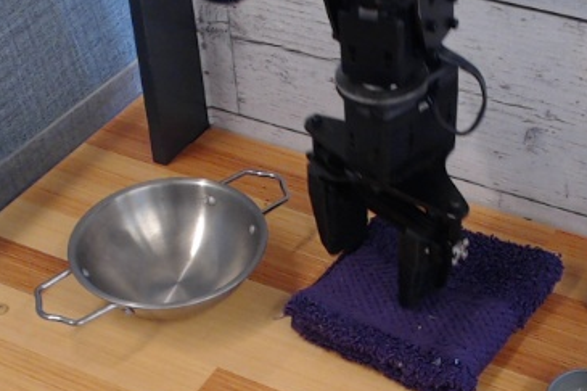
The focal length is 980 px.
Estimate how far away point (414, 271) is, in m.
0.448
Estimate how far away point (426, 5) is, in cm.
38.0
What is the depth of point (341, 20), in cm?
39.2
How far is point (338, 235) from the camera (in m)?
0.500
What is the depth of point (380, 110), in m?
0.406
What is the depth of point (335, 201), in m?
0.483
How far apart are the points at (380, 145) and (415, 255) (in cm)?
5.1
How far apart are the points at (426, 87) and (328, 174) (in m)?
0.077
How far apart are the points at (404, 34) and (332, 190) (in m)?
0.107
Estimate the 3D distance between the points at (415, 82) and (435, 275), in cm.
10.0
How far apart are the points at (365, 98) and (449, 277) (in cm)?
10.6
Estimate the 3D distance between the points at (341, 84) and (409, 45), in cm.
3.3
